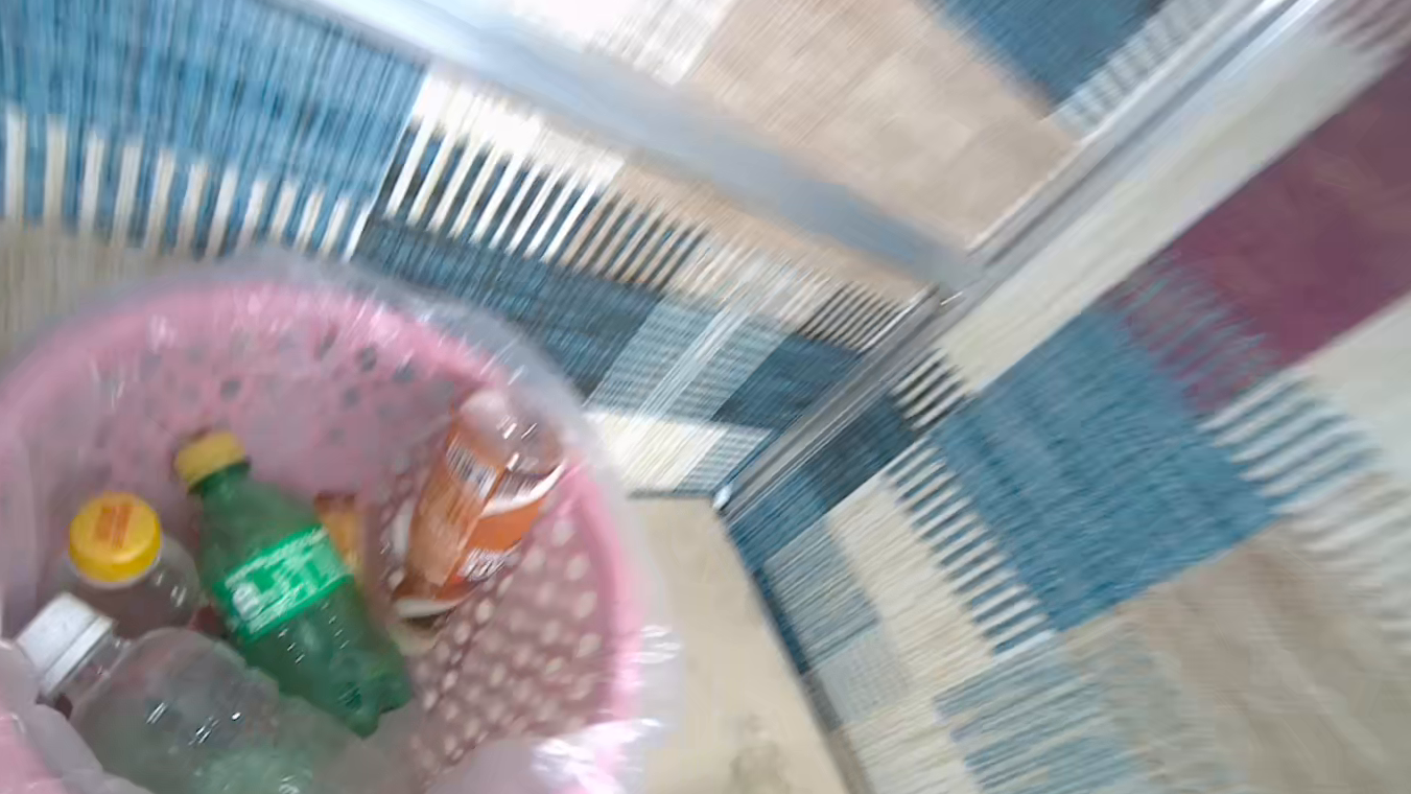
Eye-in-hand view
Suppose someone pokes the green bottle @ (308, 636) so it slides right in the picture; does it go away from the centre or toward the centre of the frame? toward the centre
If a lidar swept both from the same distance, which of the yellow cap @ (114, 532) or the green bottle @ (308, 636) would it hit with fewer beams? the yellow cap
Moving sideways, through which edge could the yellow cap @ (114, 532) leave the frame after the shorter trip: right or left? left
